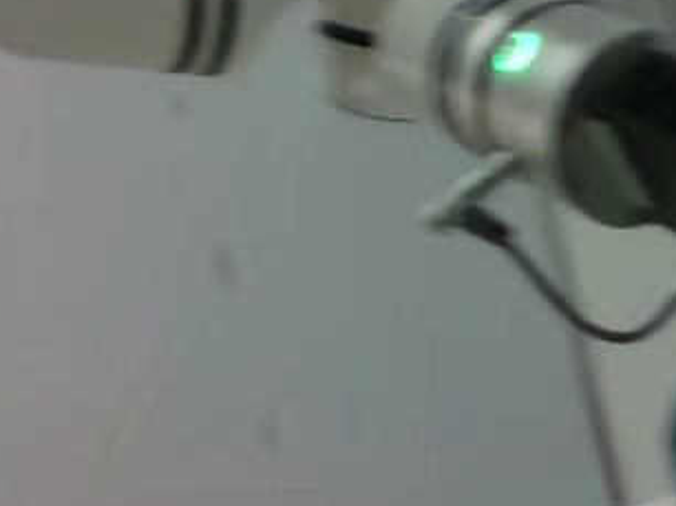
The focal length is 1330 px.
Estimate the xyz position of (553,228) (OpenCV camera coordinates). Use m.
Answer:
(0.220, -0.025, 1.353)

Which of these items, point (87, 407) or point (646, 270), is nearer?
point (646, 270)

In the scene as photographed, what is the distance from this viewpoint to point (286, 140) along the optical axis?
138.0 cm

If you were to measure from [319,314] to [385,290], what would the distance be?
0.074m

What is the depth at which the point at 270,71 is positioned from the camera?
1.372 m

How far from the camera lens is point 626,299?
4.018 ft

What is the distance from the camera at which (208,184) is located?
1.389 meters

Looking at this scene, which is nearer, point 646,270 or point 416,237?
point 646,270

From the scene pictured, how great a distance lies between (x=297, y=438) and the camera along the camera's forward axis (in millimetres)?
1431

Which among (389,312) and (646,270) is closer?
(646,270)

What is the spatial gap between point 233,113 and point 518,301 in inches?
13.90

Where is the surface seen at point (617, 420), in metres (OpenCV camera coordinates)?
(0.288, 0.174, 1.358)

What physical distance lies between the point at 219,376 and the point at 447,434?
0.248 meters

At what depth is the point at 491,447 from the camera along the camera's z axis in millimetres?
1428

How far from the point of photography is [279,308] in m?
1.407

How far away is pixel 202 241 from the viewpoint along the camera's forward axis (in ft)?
4.589

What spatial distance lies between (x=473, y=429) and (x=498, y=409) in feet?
0.111

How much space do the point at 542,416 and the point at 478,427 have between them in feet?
0.230

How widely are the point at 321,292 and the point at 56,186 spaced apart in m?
0.286

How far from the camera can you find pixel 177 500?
1445 millimetres

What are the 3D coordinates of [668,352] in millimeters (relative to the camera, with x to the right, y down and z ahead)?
(295, 89, 1174)
